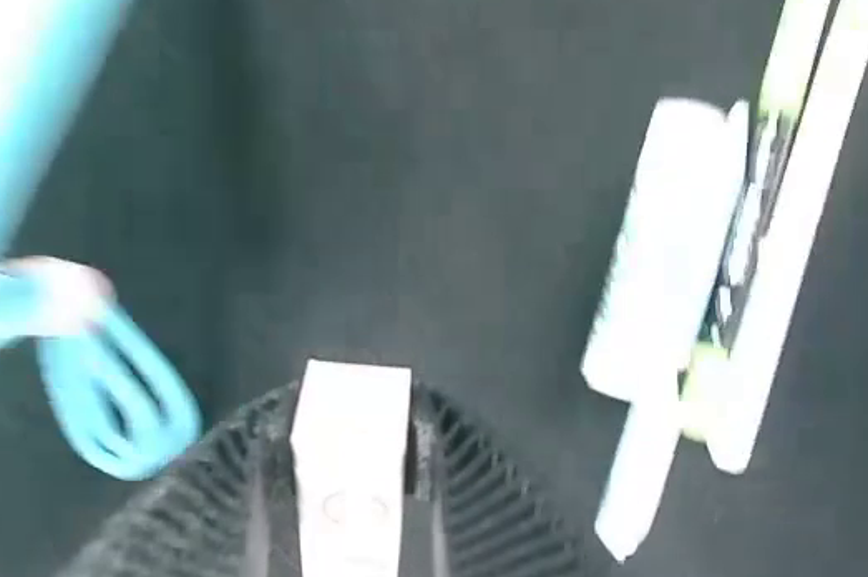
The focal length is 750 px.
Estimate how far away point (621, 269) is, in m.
0.227
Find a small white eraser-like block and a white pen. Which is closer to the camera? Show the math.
Small white eraser-like block: pixel (352, 521), depth ≈ 12.8 cm
White pen: pixel (797, 206), depth ≈ 22.6 cm
Depths: 12.8 < 22.6
Closer: small white eraser-like block
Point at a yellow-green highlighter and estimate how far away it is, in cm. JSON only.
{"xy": [772, 108], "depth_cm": 22.5}
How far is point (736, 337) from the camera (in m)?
0.226
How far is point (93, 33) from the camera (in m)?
0.219
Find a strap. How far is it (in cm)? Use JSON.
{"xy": [115, 397], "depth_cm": 22.0}
